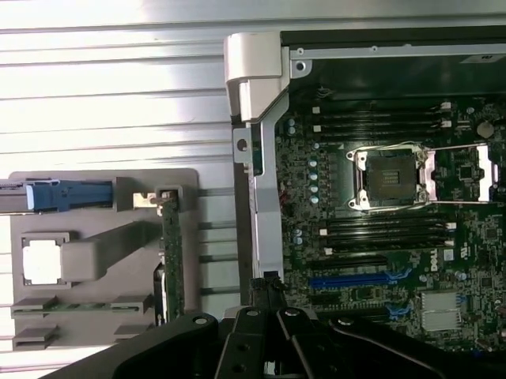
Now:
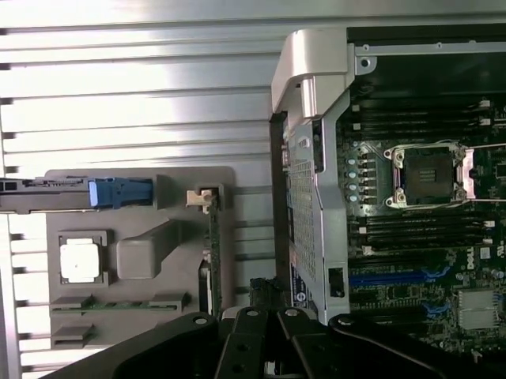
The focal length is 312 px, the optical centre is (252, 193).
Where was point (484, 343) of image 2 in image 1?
[447, 345]
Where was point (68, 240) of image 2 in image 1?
[31, 242]
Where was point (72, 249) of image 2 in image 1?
[34, 251]
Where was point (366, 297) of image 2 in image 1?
[328, 298]
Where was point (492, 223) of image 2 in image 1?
[454, 224]
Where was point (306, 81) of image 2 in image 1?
[243, 85]
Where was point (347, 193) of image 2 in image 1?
[309, 195]
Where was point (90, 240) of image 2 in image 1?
[53, 242]
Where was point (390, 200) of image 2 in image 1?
[353, 202]
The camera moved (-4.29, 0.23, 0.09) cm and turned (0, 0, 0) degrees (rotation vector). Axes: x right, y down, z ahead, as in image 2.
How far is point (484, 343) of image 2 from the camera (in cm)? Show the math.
Same point in image 1: (447, 345)
Lens distortion: small
Without the rotation = (447, 345) rotated by (0, 0, 0) degrees = (447, 345)
Parallax in x = 447 − 484 = -37 px
Pixels from centre = 447 − 252 = 195 px
Depth = (focal length × move right − pixels from centre × move ahead) / parallax = (312 × (-4.29) − 195 × 0.09) / (-37) = (-1338.48 − 17.55) / (-37) = -1356.03 / (-37) = 36.6 cm
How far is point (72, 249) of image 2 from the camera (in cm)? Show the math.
Same point in image 1: (34, 251)
Lens distortion: small
Without the rotation = (34, 251) rotated by (0, 0, 0) degrees = (34, 251)
Parallax in x = 34 − 72 = -38 px
Pixels from centre = 34 − 252 = -218 px
Depth = (focal length × move right − pixels from centre × move ahead) / parallax = (312 × (-4.29) − (-218) × 0.09) / (-38) = (-1338.48 − (-19.62)) / (-38) = -1318.86 / (-38) = 34.7 cm
